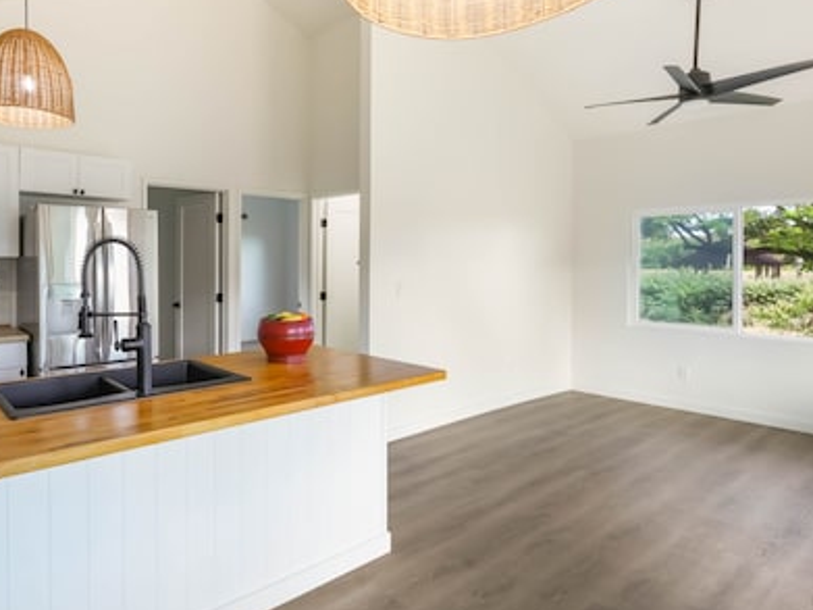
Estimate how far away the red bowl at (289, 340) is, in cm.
257.0
